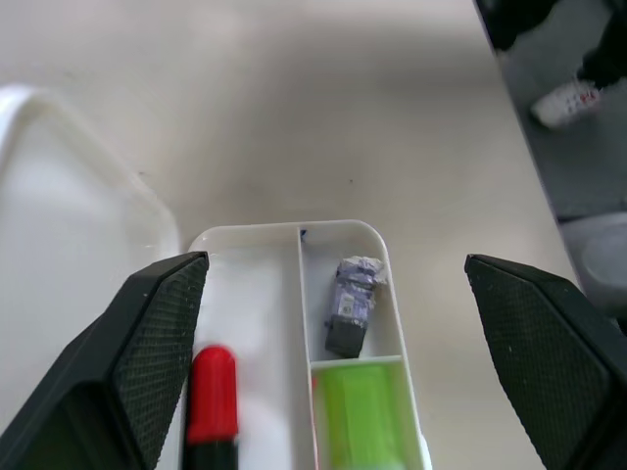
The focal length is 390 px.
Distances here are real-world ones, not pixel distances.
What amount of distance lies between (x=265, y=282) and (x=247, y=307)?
0.049 feet

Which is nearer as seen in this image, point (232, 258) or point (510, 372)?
point (510, 372)

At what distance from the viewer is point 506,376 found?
0.273ft

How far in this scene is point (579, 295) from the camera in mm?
70

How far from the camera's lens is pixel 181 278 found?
83 millimetres

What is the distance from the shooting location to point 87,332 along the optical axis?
0.063 metres

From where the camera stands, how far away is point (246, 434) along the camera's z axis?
15.8cm

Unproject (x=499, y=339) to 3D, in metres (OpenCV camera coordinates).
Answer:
(0.042, 0.023, 0.087)

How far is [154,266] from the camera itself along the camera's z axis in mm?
85

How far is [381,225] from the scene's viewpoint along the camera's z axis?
0.204m

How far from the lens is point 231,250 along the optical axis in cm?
19.4

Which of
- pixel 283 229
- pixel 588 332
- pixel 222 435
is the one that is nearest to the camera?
pixel 588 332

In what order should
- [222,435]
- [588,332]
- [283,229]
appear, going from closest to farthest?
[588,332] < [222,435] < [283,229]

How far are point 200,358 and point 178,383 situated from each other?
8.6cm

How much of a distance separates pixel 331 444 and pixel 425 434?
0.132 ft

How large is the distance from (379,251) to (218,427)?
0.350 feet

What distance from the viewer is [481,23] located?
291 millimetres

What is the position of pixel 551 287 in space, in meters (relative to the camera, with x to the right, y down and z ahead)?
(0.045, 0.010, 0.072)

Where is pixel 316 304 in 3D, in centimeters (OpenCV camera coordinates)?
(0.2, 3.2, 18.4)

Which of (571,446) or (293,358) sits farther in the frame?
(293,358)

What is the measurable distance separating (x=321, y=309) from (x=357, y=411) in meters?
0.047

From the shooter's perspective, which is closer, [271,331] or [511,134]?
[271,331]

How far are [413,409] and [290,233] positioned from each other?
9.8 centimetres
